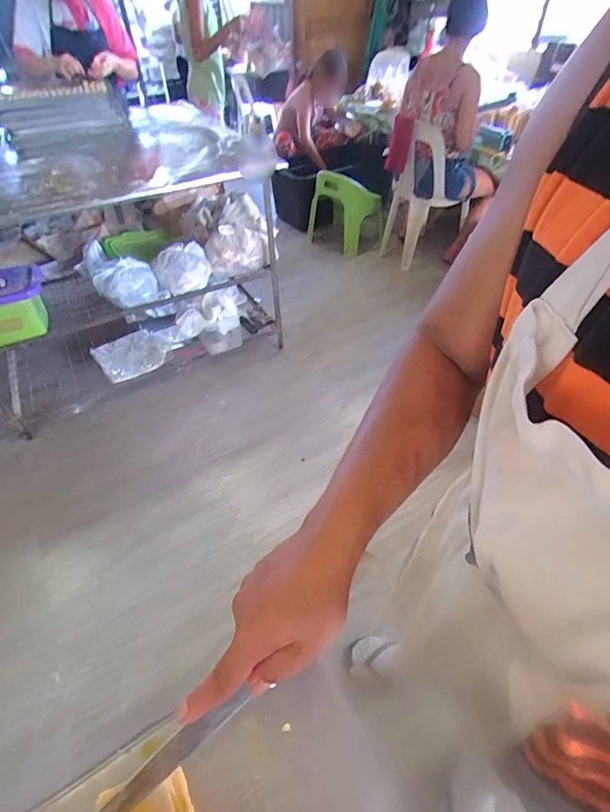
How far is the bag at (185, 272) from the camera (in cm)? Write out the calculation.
Edge pixels: (157, 281), (206, 258)
Real size ≈ 22.0 cm
Size in pixels = √((206 − 157)² + (281 − 258)²) = 54 px
Focal length ≈ 400 px
Distance from the camera = focal length × real size / size in pixels = 400 × 22.0 / 54 = 163.0 cm
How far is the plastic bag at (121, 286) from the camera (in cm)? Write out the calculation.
Edge pixels: (92, 283), (157, 283)
Real size ≈ 25.4 cm
Size in pixels = 157 − 92 = 65 px
Distance from the camera = focal length × real size / size in pixels = 400 × 25.4 / 65 = 156.3 cm
